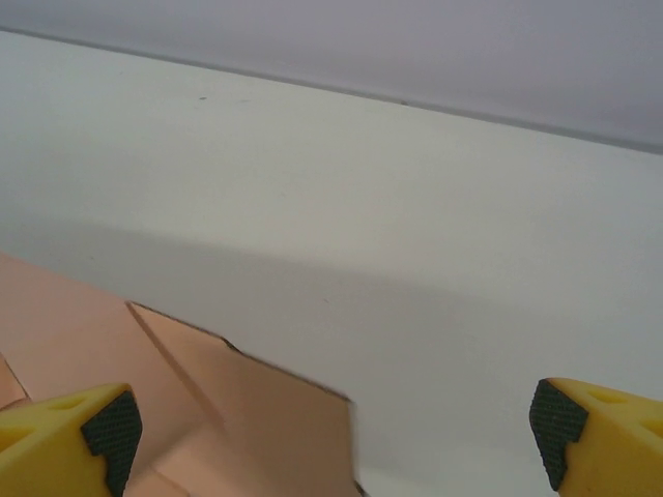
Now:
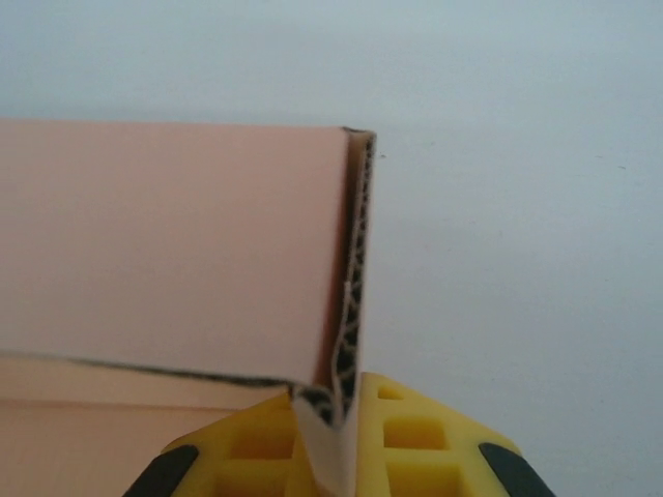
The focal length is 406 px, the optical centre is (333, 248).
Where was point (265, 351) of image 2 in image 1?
[236, 402]
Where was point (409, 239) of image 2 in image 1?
[331, 352]
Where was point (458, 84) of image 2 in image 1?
[383, 262]
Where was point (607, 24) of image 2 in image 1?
[482, 236]
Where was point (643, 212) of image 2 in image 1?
[473, 356]
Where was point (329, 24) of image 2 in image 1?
[316, 214]
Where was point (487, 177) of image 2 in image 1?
[386, 322]
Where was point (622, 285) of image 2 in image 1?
[449, 398]
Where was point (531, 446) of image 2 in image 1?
[372, 483]
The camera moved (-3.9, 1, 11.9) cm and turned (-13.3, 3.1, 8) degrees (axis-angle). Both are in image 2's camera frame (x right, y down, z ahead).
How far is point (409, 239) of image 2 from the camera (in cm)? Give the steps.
In image 1: (331, 352)
Lens distortion: small
Without the rotation = (331, 352) rotated by (13.3, -3.1, -8) degrees = (317, 257)
Shift in x = 317 - 409 = -92 px
Pixels from centre = 317 - 333 = -16 px
Depth = (focal length * move right - pixels from centre * move ahead) / shift = (406 * (-3.9) - (-16) * 11.9) / (-92) = (-1583.4 - (-190.4)) / (-92) = -1393 / (-92) = 15.1 cm
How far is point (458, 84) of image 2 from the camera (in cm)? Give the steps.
In image 1: (383, 262)
Lens distortion: small
Without the rotation = (383, 262) rotated by (13.3, -3.1, -8) degrees = (356, 161)
Shift in x = 356 - 458 = -102 px
Pixels from centre = 356 - 333 = 23 px
Depth = (focal length * move right - pixels from centre * move ahead) / shift = (406 * (-3.9) - 23 * 11.9) / (-102) = (-1583.4 - 273.7) / (-102) = -1857.1 / (-102) = 18.2 cm
